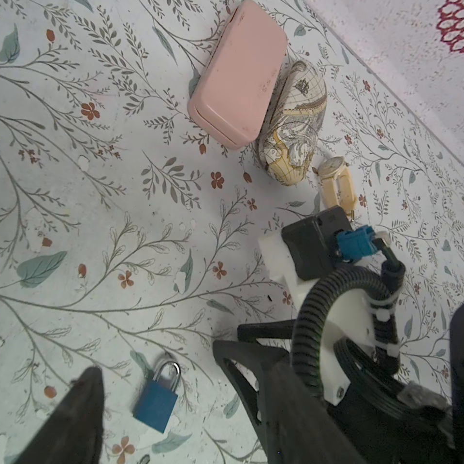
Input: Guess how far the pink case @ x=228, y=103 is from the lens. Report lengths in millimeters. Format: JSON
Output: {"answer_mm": 301}
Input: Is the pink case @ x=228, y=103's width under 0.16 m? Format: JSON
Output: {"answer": true}
